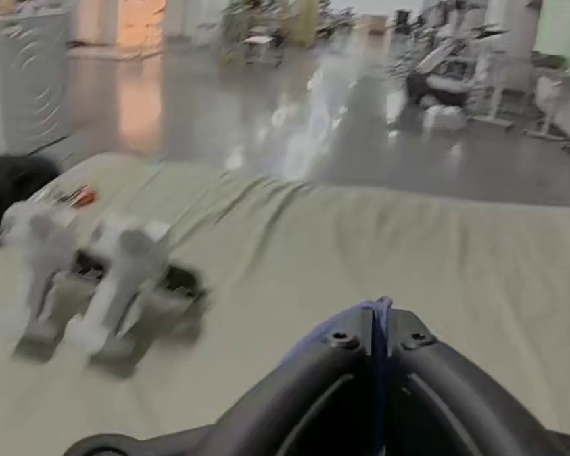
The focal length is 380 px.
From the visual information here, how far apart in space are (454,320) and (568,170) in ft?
9.25

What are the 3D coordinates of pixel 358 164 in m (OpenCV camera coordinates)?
(0.493, -0.433, 2.558)

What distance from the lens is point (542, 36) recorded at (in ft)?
10.63

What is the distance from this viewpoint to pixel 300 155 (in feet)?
8.71

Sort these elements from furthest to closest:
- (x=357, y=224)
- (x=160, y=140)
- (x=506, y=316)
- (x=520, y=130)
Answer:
(x=520, y=130), (x=160, y=140), (x=357, y=224), (x=506, y=316)

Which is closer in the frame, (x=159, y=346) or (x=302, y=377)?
(x=302, y=377)

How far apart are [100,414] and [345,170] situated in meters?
2.21

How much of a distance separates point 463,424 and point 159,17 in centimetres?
751.5

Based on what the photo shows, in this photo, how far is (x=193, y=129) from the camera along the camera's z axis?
3010mm

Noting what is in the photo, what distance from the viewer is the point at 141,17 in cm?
619.6

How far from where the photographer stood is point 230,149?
267.9 cm

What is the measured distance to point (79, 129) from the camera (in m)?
2.76

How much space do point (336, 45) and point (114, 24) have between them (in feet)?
13.63

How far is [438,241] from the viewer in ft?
2.62

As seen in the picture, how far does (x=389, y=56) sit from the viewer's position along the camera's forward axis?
5.60 meters

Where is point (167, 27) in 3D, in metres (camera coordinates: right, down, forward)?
(-2.267, -3.384, 6.095)

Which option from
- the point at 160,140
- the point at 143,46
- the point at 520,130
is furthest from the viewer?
the point at 143,46

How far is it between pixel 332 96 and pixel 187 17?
3662mm

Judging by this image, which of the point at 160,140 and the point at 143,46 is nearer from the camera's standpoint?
the point at 160,140

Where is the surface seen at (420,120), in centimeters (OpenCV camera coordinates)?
(131.4, -103.7, 347.4)

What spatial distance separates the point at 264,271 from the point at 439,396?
640 mm

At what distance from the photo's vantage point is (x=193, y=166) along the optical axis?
108.6 centimetres
